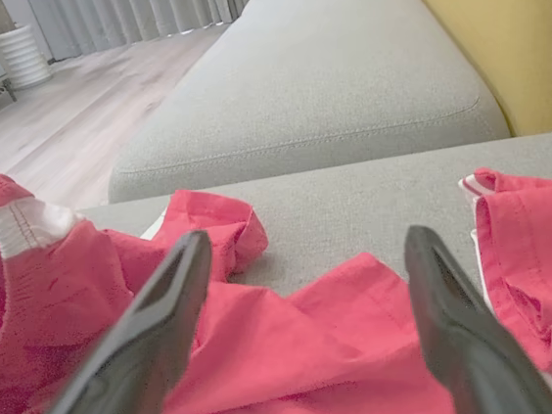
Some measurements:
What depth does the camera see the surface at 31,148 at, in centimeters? That's 210.6 cm.
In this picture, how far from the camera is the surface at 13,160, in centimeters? That's 201.9 cm.
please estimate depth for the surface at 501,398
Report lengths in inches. Approximately 2.6 in.
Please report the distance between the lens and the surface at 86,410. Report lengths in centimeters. Looks like 6.6 cm.
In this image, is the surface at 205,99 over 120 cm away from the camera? Nope.
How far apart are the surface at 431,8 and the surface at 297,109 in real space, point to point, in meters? My estimate is 0.710 m.
